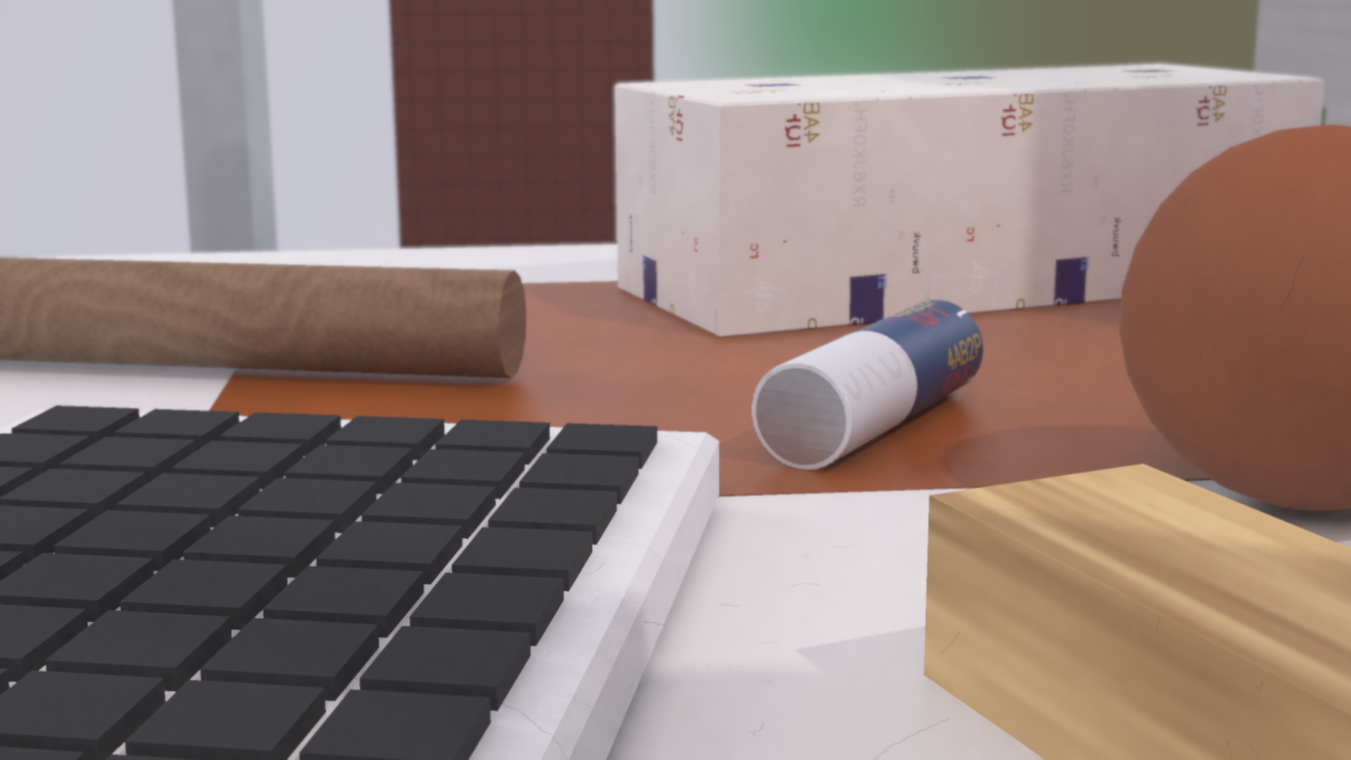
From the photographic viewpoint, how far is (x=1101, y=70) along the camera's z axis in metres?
0.537

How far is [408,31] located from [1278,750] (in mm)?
1799

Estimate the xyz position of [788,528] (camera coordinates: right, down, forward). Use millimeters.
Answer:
(20, 26, 301)

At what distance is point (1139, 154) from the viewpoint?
48.2 cm

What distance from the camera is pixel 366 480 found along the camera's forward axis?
0.899 ft

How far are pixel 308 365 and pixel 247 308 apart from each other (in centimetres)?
1.9

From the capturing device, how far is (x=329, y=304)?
0.396 m

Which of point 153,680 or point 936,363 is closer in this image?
point 153,680

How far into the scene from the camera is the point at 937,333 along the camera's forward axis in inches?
14.43

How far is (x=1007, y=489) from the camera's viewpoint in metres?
0.235

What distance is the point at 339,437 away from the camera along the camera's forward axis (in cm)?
29.5

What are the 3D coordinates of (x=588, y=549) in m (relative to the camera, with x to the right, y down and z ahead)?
(-0.012, 0.024, 0.244)

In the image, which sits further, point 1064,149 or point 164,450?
point 1064,149

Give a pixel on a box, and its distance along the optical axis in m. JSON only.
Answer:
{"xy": [914, 185], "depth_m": 0.457}

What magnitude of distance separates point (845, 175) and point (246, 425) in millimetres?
197

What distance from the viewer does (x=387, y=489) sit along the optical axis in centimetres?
27.6

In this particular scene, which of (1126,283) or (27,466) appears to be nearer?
(27,466)

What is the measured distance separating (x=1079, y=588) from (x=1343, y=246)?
101 mm
